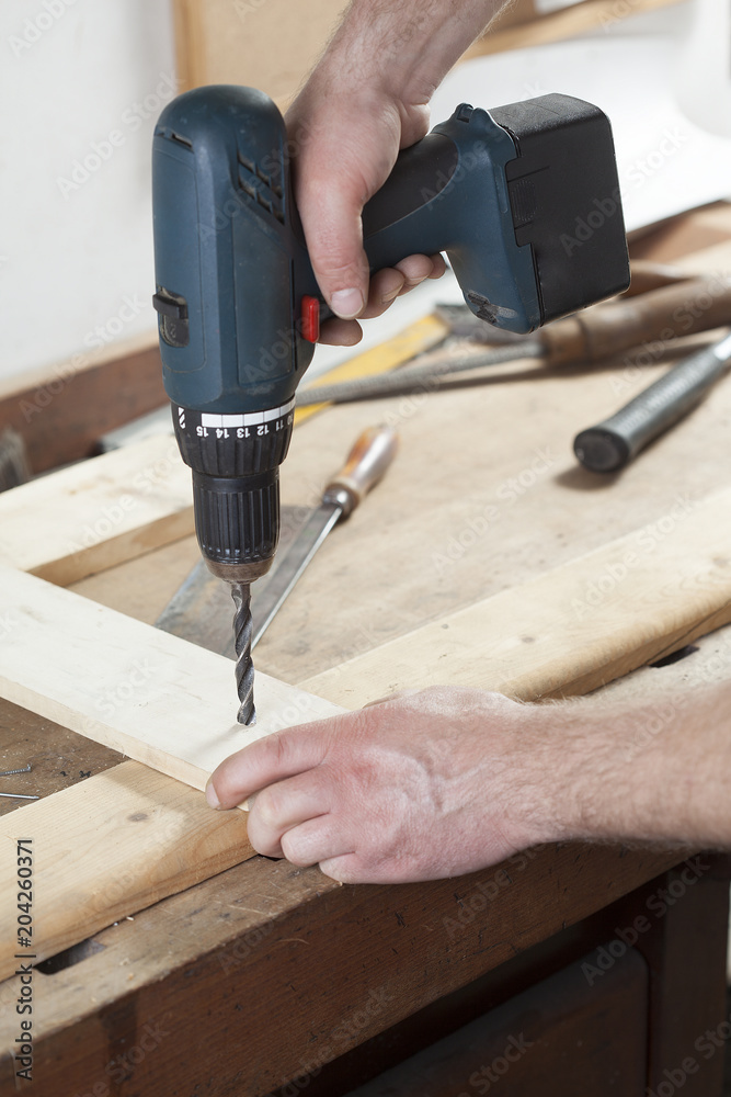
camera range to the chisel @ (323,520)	1.00 m
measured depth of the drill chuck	0.76 m
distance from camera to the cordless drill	0.74 m
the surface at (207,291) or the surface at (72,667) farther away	the surface at (72,667)
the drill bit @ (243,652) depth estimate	0.79 m
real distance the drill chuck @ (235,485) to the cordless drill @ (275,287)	0.09 m
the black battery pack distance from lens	0.84 m
